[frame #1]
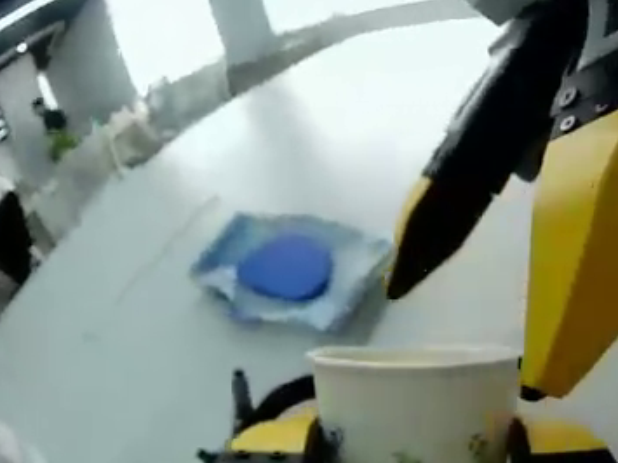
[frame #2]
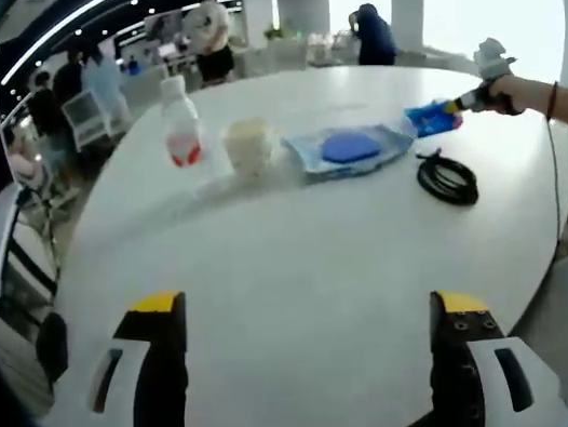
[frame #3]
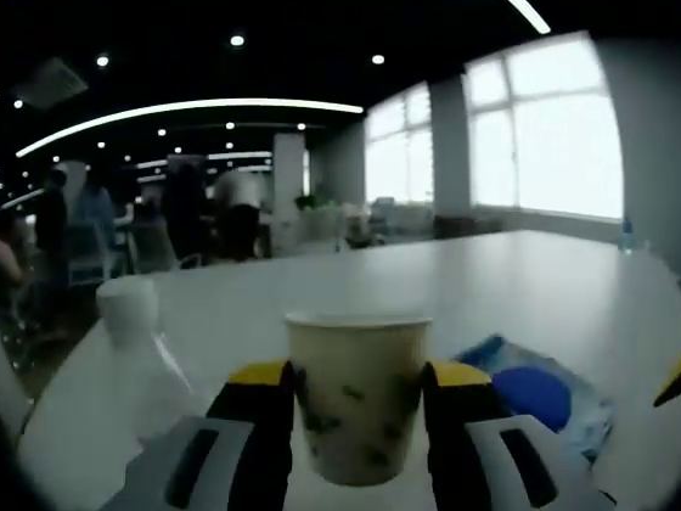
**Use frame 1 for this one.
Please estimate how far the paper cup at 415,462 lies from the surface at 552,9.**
approx. 153 millimetres

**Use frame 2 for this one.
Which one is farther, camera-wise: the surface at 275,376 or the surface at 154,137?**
the surface at 154,137

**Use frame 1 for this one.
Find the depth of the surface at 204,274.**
approx. 373 millimetres

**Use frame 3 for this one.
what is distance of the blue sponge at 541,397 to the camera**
approx. 174 millimetres

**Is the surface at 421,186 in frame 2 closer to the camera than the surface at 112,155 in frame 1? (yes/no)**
yes

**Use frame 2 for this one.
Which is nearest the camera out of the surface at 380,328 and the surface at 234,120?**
the surface at 380,328

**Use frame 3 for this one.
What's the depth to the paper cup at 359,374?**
approx. 86 millimetres

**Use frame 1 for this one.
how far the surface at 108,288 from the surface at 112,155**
approx. 1889 millimetres

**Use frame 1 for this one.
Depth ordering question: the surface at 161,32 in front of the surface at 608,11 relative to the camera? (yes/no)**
no

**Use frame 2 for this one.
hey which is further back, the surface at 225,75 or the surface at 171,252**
the surface at 225,75

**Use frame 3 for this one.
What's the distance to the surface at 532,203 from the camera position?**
approx. 1880 millimetres

